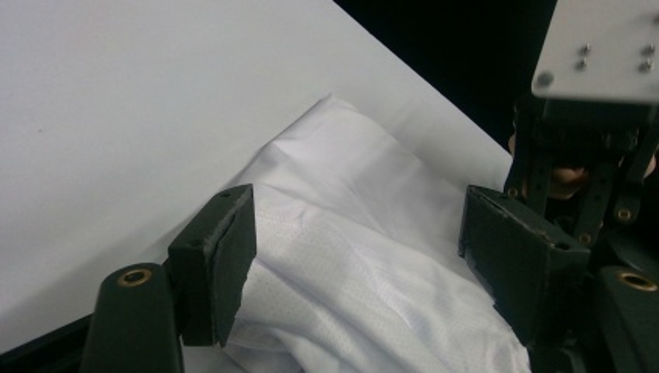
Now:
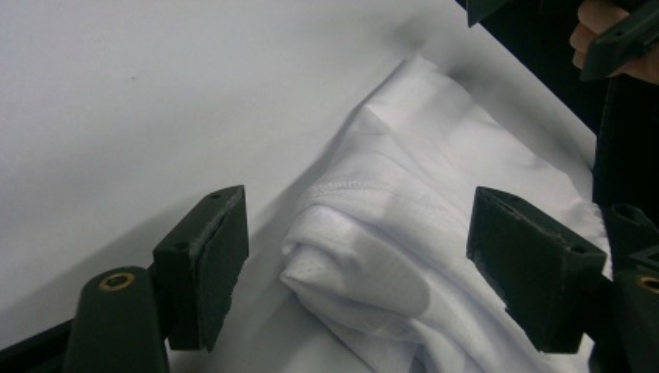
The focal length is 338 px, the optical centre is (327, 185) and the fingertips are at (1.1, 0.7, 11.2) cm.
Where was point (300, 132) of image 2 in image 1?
[205, 171]
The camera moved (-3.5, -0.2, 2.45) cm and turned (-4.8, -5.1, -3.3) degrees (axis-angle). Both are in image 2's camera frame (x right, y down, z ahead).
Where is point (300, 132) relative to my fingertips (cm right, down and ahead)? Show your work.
Match in image 1: (205, 171)
Lens distortion: small
Without the rotation = (205, 171) rotated by (4.8, 5.1, 3.3) degrees = (239, 137)
Parallax in x = 239 - 300 = -61 px
Pixels from centre = 239 - 327 = -88 px
Depth = (focal length · move right - pixels from centre · move ahead) / parallax = (338 · (-3.5) - (-88) · 2.45) / (-61) = (-1183 - (-215.6)) / (-61) = -967.4 / (-61) = 15.9 cm
Right of the camera = (x - centre x) · depth / focal length = (300 - 327) · 15.9 / 338 = -1.3 cm
Down from the camera = (y - centre y) · depth / focal length = (132 - 185) · 15.9 / 338 = -2.5 cm
Offset = (right, down, depth) - fingertips = (-1.3, -2.5, 15.9) - (1.1, 0.7, 11.2) = (-2.4, -3.2, 4.7) cm
Between the fingers? no
